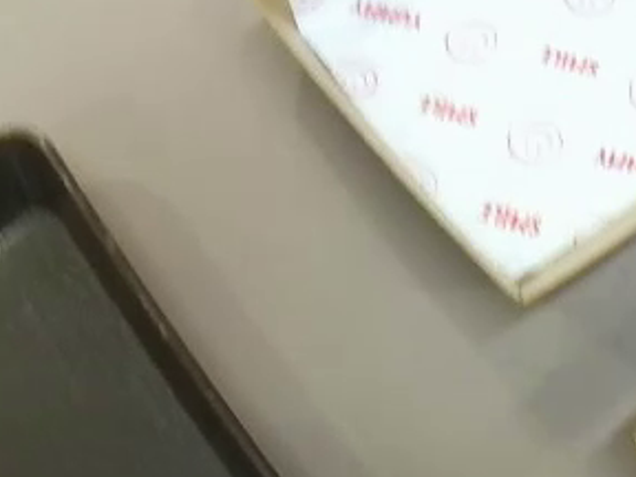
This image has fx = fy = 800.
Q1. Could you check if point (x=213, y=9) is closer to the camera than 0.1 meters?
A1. no

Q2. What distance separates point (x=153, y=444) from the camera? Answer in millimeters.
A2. 250 millimeters

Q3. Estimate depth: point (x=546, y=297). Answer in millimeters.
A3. 238 millimeters

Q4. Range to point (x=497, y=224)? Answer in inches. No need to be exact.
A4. 10 inches

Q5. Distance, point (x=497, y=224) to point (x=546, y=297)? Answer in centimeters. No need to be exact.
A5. 3 centimeters

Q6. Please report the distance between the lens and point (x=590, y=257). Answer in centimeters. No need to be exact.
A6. 23 centimeters

